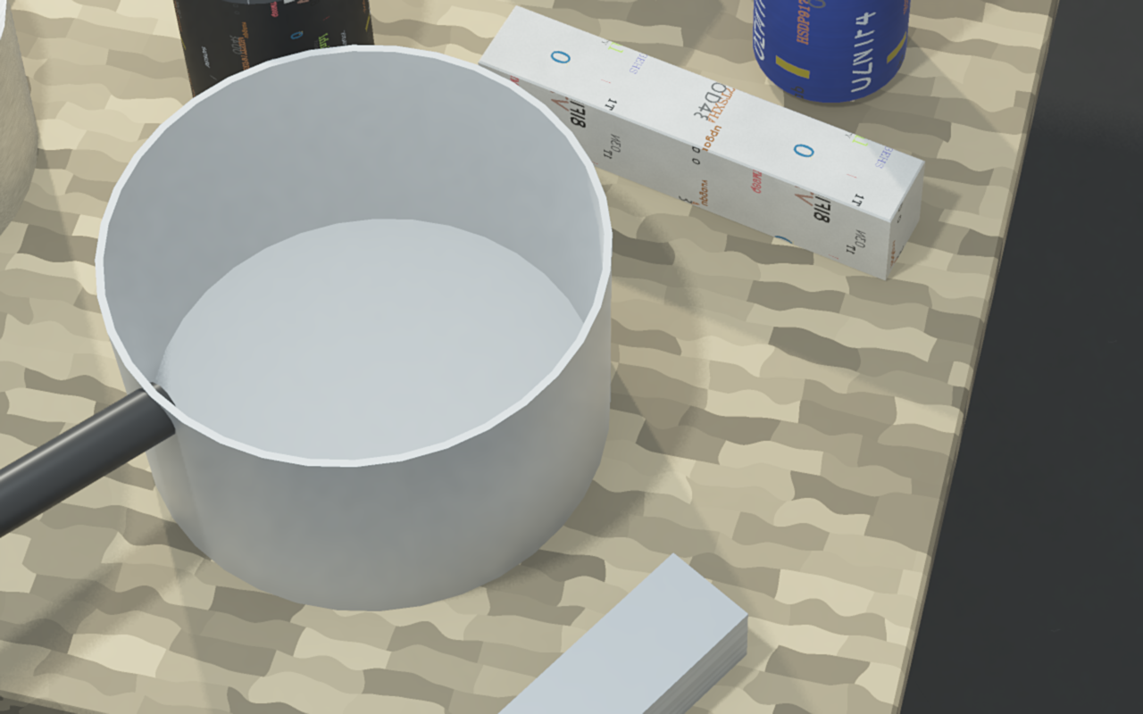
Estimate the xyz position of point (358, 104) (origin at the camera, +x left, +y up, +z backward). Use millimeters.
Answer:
(88, 104, -1341)

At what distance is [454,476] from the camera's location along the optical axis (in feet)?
4.025

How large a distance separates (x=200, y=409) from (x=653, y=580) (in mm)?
214

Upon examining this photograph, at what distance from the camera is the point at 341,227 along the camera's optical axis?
4.602ft

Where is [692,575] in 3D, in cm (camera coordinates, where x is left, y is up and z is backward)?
(-4.7, -8.5, -126.9)

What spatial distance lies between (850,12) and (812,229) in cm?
9.3

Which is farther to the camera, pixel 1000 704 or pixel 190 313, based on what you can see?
pixel 1000 704

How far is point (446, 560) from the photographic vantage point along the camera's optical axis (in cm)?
127.8

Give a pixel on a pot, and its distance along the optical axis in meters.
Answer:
(352, 328), 1.373 meters

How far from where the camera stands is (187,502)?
1.286 meters

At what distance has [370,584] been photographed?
4.209 ft

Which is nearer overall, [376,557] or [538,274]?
[376,557]

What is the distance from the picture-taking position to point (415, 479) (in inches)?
48.03

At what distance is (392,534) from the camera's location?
1.251m

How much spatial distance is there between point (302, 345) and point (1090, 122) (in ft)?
4.090

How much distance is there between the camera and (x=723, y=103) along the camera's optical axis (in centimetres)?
138.3

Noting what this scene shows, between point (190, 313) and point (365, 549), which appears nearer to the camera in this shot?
point (365, 549)

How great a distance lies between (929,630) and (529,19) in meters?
0.945
